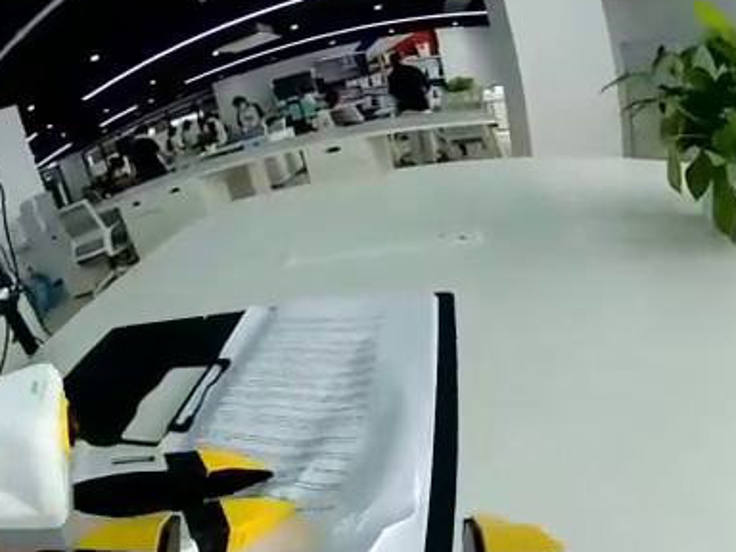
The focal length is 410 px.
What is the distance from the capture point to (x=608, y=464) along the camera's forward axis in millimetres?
199

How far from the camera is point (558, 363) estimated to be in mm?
293

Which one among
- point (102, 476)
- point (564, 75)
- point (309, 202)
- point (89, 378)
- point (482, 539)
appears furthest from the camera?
point (564, 75)

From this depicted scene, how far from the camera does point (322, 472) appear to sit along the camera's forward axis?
0.224 metres

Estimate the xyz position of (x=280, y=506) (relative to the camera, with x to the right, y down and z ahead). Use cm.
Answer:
(-4.7, 13.0, 19.8)

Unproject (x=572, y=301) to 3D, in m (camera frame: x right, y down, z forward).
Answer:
(0.204, 0.018, 0.368)

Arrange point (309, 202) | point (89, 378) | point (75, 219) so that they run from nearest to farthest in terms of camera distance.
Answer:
point (89, 378)
point (309, 202)
point (75, 219)

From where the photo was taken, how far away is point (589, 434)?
0.737 feet

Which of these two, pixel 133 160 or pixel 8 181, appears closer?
pixel 8 181

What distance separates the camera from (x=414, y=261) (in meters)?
0.514

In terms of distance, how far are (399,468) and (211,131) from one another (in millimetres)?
5750

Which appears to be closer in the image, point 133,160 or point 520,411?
point 520,411

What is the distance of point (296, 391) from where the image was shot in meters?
0.303

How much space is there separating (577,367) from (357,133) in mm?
2406

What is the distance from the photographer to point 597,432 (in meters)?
0.225

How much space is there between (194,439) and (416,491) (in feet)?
0.571

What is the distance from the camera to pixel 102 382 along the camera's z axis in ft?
1.273

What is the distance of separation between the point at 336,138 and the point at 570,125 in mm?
1566

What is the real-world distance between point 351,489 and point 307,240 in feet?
1.667

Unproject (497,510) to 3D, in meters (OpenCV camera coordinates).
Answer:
(0.077, 0.126, 0.191)

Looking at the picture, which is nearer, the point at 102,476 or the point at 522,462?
the point at 102,476

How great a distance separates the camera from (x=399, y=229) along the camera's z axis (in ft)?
2.095

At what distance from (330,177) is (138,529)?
2475 mm
